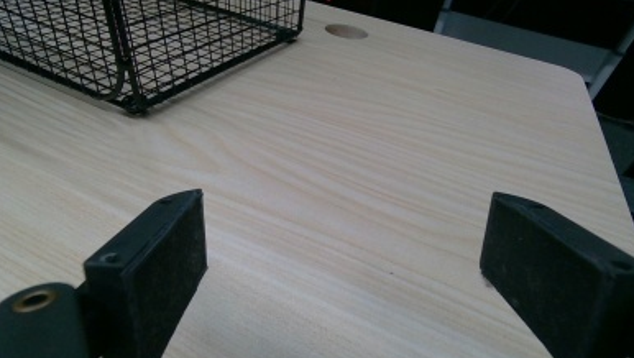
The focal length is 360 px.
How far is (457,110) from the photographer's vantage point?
0.917 ft

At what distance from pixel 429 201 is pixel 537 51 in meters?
1.911

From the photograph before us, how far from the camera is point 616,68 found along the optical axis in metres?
1.617

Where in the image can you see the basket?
(132, 35)

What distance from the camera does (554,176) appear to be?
0.228 m

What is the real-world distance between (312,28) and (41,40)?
0.243 metres

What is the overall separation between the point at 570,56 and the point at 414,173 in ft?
6.285

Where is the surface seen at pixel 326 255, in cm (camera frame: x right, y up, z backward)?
(0.4, -3.3, -15.6)

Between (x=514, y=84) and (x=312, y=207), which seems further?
(x=514, y=84)

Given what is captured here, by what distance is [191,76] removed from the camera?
26.3 cm

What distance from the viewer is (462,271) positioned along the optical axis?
6.28 inches

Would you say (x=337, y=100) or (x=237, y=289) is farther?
(x=337, y=100)

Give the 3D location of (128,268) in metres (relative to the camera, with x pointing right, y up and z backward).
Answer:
(-0.032, -0.015, -0.059)

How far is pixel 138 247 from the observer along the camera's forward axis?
0.211 ft

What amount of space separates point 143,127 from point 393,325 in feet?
0.572

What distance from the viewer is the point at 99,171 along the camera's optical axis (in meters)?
0.176

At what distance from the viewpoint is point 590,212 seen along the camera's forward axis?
204 millimetres

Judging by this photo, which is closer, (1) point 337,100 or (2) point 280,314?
(2) point 280,314
